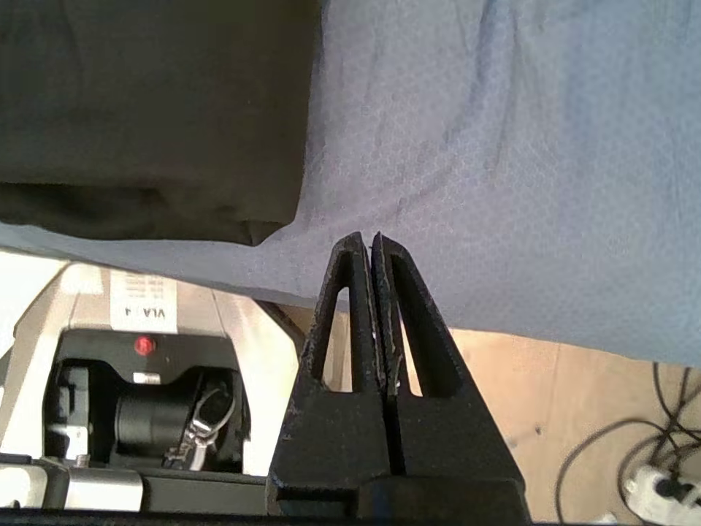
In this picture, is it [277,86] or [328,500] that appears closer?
[328,500]

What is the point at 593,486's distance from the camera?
43.06 inches

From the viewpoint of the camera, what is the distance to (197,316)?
2.875 feet

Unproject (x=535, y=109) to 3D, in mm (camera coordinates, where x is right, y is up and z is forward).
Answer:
(135, 113, 351)

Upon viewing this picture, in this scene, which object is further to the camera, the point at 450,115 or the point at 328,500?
the point at 450,115

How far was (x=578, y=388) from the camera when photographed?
1.08m

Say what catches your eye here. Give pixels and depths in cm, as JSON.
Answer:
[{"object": "dark folded block", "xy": [91, 109], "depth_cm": 28.0}]

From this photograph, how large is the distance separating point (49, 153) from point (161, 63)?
0.09m

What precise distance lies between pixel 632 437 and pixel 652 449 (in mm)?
47

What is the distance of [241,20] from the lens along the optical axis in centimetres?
28.1

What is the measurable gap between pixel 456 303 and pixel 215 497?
0.25m

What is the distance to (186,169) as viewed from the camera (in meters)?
0.28

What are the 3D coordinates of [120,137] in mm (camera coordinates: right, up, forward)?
(-140, 76, 278)

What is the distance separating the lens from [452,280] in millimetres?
402

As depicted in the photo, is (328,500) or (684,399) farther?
(684,399)

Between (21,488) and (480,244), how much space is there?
0.39 meters

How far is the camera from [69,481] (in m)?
0.34

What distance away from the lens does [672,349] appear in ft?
1.38
